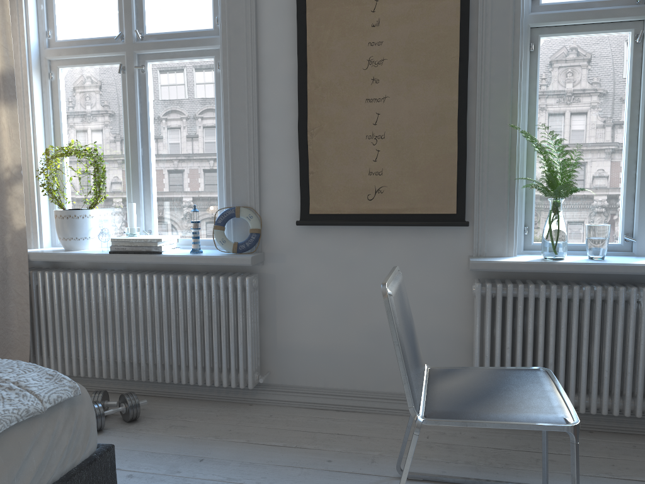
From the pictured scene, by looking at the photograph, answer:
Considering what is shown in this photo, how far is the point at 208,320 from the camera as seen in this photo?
2.69m

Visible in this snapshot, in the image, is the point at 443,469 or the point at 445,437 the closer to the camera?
the point at 443,469

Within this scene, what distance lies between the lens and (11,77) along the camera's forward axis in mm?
2679

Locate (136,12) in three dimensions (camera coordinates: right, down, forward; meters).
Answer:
(-0.95, -1.22, 2.84)

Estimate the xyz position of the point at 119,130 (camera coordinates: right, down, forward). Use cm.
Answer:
(-107, -65, 296)

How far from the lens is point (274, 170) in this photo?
105 inches

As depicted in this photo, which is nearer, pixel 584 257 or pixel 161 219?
pixel 584 257

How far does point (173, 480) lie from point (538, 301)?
5.34 ft

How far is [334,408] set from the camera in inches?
105

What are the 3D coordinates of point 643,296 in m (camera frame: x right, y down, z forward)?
(1.29, 0.18, 2.25)

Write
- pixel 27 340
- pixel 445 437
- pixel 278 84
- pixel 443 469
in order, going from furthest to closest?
pixel 27 340 > pixel 278 84 > pixel 445 437 > pixel 443 469

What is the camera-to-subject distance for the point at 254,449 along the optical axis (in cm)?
228

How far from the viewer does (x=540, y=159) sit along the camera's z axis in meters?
2.53

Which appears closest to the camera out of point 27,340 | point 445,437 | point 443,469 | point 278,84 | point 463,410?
point 463,410

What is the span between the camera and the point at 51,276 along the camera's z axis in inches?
113

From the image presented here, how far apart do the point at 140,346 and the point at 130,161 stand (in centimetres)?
96

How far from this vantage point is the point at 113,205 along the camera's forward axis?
9.90 ft

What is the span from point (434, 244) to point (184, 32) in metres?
1.63

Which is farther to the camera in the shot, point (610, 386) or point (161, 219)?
point (161, 219)

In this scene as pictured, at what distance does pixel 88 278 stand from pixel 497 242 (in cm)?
199

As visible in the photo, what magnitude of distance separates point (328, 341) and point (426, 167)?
0.94 m

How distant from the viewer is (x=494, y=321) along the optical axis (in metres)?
2.46

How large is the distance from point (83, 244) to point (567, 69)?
2471 millimetres
